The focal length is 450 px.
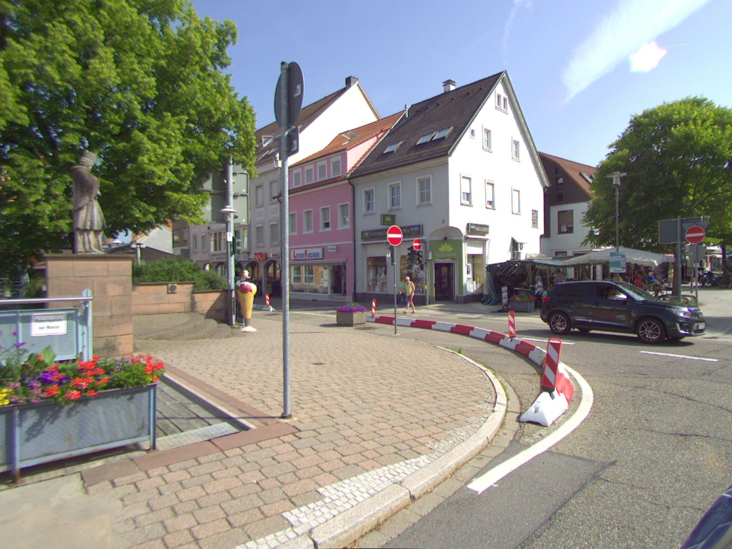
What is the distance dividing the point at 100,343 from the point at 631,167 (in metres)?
22.7

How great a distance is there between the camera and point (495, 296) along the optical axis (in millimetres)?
23793

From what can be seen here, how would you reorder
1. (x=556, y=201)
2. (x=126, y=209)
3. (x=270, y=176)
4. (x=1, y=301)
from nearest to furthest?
(x=1, y=301) < (x=126, y=209) < (x=556, y=201) < (x=270, y=176)

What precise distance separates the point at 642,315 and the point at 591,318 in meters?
1.28

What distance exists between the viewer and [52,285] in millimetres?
6924

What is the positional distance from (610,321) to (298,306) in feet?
58.1

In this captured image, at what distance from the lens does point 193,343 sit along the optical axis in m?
9.43

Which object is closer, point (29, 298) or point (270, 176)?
point (29, 298)

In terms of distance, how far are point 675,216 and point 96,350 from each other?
2218 centimetres

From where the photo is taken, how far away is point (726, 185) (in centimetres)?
1907

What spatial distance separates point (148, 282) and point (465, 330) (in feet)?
32.6

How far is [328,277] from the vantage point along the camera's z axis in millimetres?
31337

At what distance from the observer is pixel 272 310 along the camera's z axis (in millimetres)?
23779

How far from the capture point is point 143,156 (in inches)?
498

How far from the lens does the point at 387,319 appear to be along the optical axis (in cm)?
1702

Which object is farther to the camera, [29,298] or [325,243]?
[325,243]

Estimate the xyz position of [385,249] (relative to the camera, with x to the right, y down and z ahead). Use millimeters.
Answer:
(1170, -1451, 26952)

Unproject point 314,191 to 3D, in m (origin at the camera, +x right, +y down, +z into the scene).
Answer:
(-3.62, -5.65, 32.17)

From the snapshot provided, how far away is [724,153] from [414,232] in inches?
563

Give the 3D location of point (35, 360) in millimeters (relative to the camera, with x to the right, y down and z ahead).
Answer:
(-4616, 1159, 6422)

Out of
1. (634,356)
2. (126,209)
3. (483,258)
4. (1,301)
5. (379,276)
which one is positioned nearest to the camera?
(1,301)

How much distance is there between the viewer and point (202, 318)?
13.1 meters

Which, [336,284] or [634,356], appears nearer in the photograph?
[634,356]
